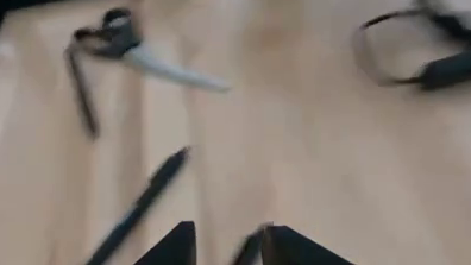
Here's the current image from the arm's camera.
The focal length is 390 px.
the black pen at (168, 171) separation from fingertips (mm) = 193
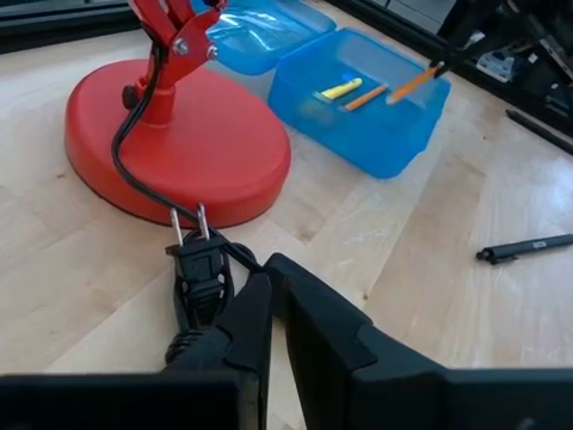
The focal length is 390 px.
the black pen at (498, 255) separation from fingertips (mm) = 257
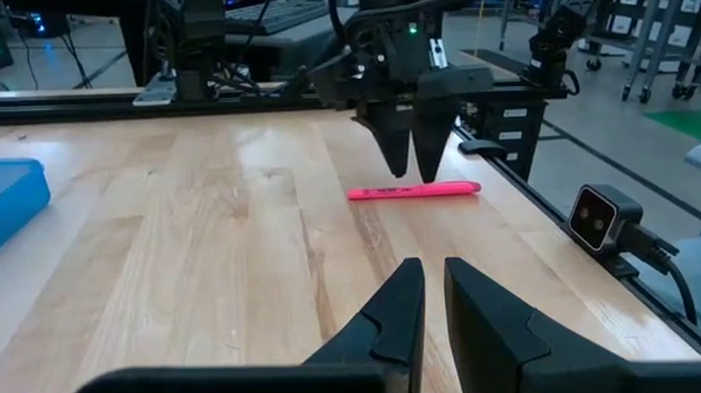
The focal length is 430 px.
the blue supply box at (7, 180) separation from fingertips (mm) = 448
